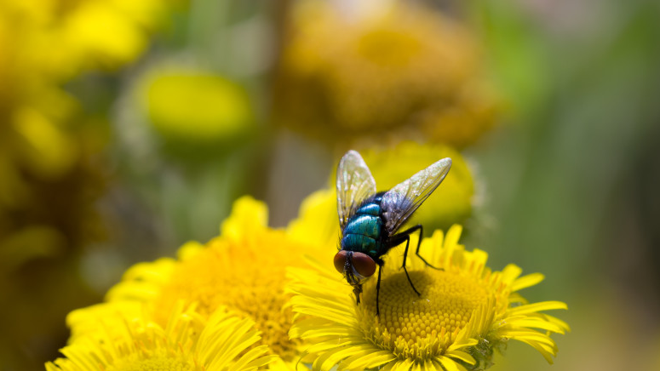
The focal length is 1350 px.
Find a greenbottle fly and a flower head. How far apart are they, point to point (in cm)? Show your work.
Greenbottle fly: at (377, 217), depth: about 9.8 cm
Flower head: at (420, 321), depth: about 9.2 cm
Gap across the image: about 0.8 cm
Depth gap = 9.8 - 9.2 = 0.6 cm
Total distance = sqrt(gap across the image^2 + depth gap^2) = sqrt(0.8^2 + 0.6^2) = 1.0 cm
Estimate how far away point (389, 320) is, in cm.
9.3
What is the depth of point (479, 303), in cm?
9.2
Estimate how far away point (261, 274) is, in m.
0.100
